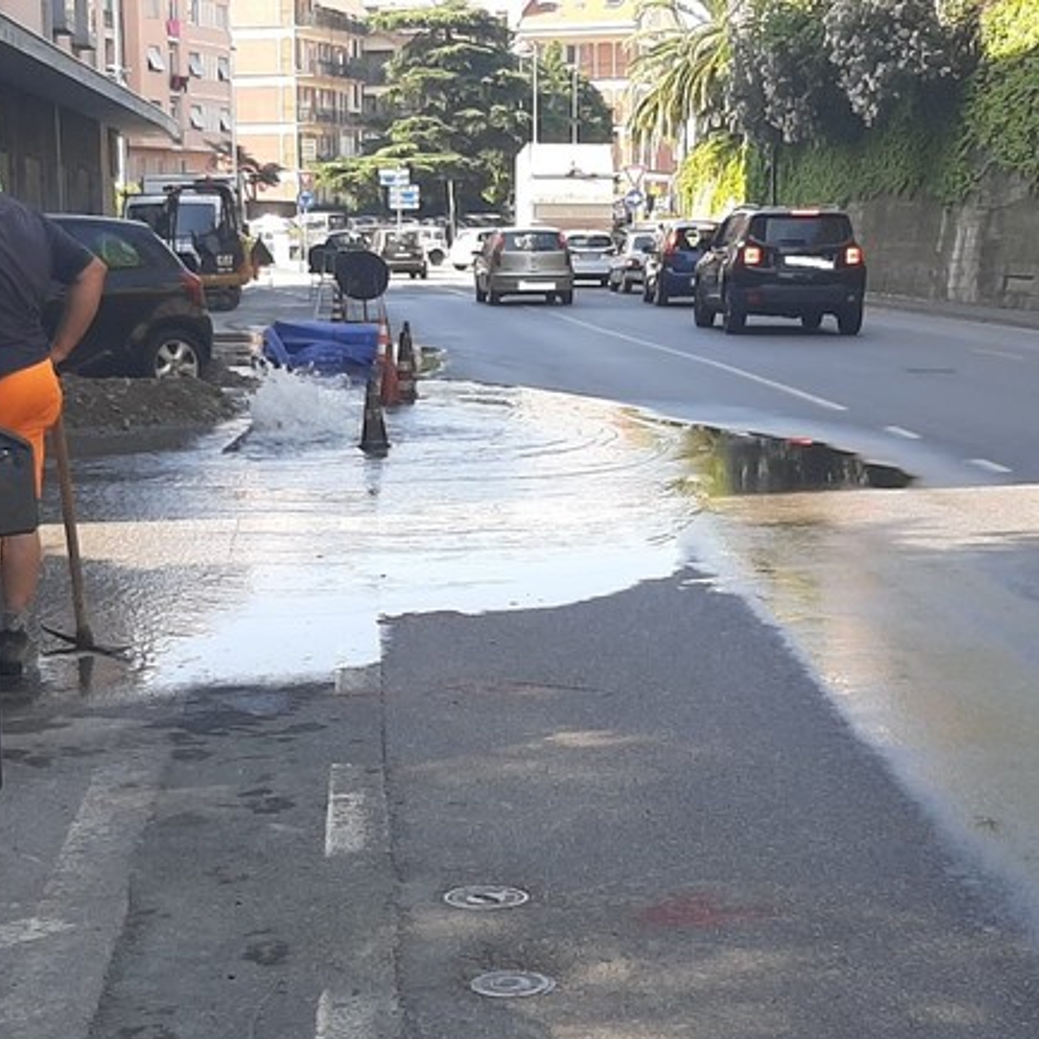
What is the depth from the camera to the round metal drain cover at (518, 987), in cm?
480.5
